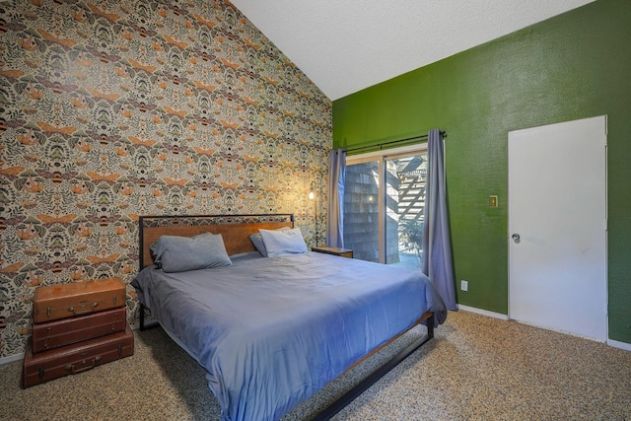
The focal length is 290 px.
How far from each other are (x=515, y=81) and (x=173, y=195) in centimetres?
388

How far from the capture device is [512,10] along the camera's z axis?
2.83 meters

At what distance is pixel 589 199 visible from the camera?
2.61m

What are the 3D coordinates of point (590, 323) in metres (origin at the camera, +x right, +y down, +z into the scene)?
(2.52, 1.04, 2.62)

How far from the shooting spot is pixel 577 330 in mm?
2689

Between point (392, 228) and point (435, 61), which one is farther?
point (392, 228)

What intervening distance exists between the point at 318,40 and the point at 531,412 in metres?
4.26

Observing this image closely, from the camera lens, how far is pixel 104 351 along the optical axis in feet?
7.29

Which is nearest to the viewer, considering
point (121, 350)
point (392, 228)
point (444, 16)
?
point (121, 350)

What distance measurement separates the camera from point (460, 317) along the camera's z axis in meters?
3.15

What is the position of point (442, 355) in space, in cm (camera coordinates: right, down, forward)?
(104, 119, 235)

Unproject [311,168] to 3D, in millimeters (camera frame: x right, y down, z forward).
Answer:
(-71, -680, 4586)

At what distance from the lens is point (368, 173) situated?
4543 mm

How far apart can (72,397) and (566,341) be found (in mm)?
3888

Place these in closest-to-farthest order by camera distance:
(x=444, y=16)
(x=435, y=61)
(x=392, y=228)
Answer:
(x=444, y=16) < (x=435, y=61) < (x=392, y=228)

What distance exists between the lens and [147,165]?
297 cm

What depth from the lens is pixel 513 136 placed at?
305cm

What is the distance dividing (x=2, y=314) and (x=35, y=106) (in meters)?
1.71

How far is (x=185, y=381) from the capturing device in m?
2.03

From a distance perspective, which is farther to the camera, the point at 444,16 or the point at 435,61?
the point at 435,61

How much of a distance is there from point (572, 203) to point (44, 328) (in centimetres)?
449

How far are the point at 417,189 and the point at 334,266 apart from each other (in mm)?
1870

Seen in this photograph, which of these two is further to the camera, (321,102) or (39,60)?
(321,102)
